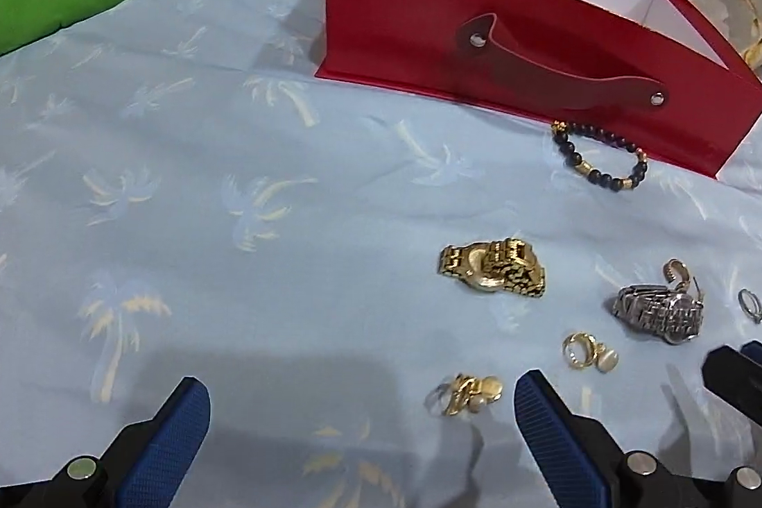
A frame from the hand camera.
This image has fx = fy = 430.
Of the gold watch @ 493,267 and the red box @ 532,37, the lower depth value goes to the gold watch.
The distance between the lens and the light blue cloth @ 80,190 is 19 centimetres.
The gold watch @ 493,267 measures 2 centimetres across.
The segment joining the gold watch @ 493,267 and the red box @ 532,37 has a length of 15 centimetres.
